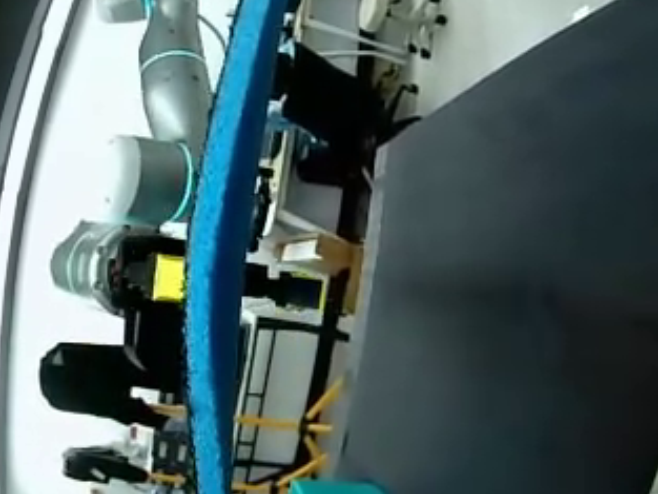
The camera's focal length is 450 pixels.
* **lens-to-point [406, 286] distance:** 0.79 metres
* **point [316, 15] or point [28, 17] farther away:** point [316, 15]
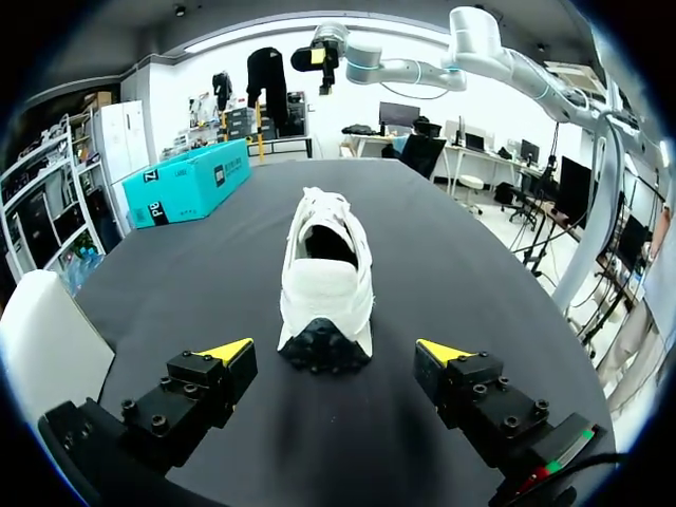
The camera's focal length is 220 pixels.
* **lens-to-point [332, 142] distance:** 2.92 metres
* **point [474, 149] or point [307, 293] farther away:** point [474, 149]
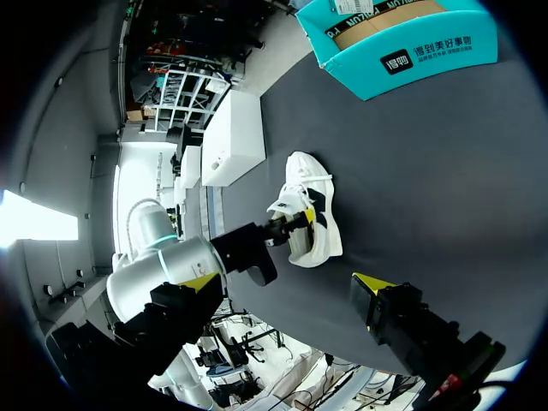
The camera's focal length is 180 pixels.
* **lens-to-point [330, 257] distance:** 0.43 metres
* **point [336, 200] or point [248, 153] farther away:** point [248, 153]
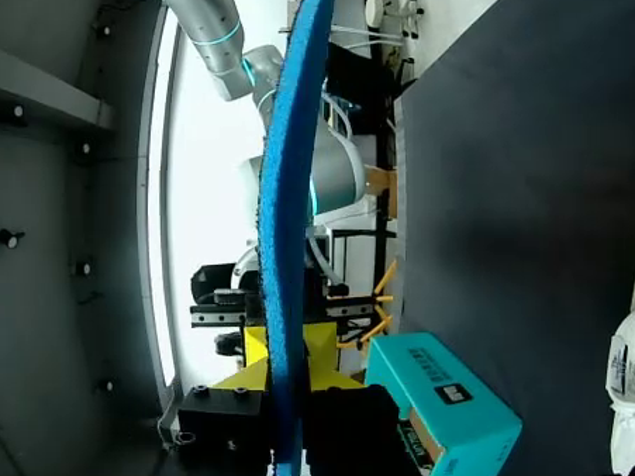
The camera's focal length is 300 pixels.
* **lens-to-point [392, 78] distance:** 2.25 metres
